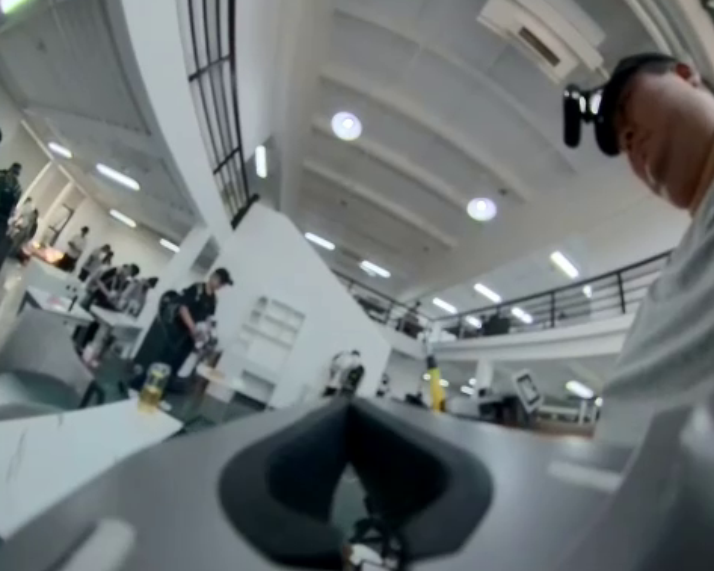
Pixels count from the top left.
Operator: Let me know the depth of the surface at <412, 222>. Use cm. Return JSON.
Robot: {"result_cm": 678.2}
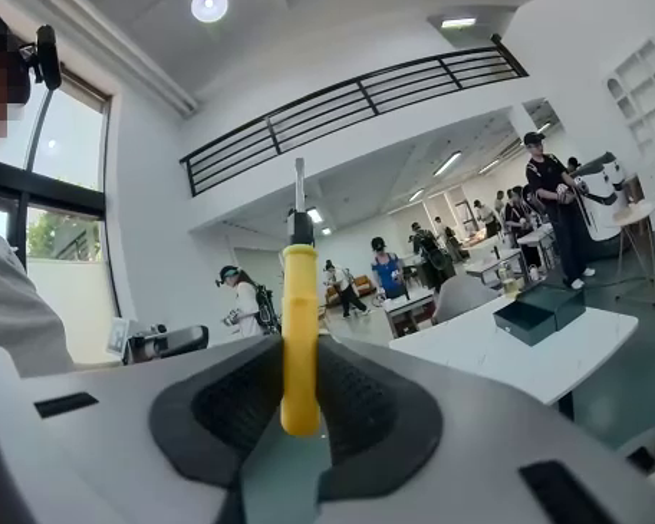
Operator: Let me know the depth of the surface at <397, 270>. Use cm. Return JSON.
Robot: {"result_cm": 287.1}
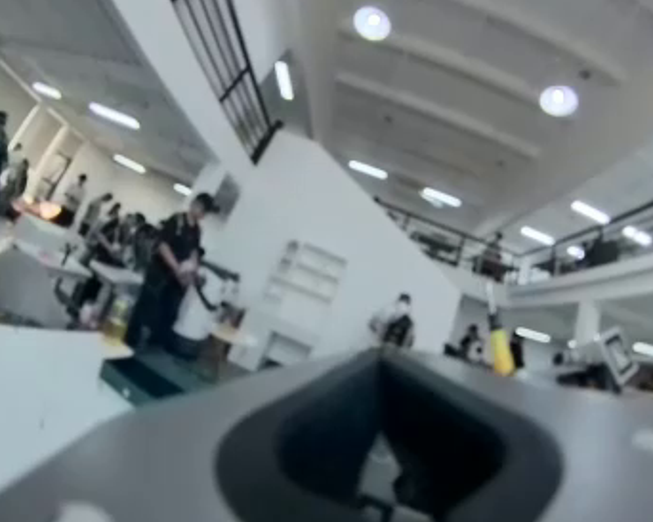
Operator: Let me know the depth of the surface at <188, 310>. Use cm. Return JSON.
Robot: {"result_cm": 308.6}
